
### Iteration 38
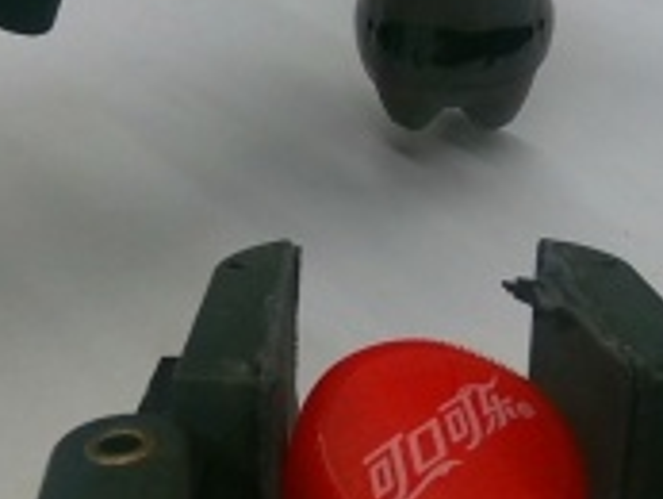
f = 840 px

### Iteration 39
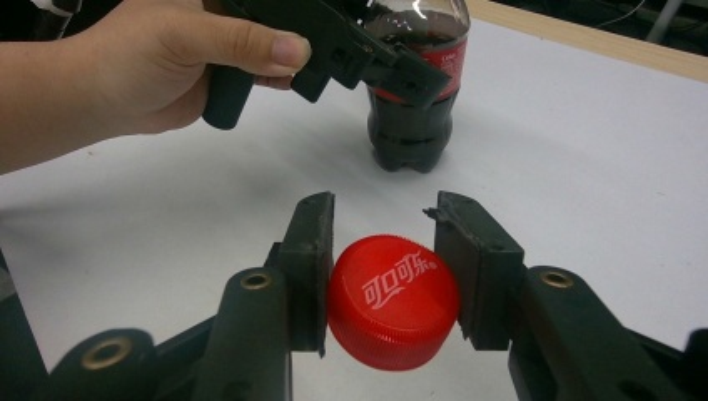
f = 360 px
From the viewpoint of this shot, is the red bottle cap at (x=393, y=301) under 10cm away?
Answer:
yes
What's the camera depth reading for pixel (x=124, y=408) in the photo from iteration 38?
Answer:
The distance from the camera to pixel (x=124, y=408) in the photo from iteration 38 is 24cm.
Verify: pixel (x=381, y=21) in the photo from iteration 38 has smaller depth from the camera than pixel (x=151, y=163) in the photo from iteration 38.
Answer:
yes
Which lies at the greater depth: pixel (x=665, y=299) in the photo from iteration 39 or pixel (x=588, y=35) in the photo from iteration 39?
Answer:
Measured from the camera, the farther of pixel (x=665, y=299) in the photo from iteration 39 and pixel (x=588, y=35) in the photo from iteration 39 is pixel (x=588, y=35) in the photo from iteration 39.
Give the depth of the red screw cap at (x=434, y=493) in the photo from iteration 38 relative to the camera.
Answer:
The red screw cap at (x=434, y=493) in the photo from iteration 38 appears at a camera distance of 8cm.
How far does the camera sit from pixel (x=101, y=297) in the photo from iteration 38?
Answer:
The range from the camera to pixel (x=101, y=297) in the photo from iteration 38 is 27cm.
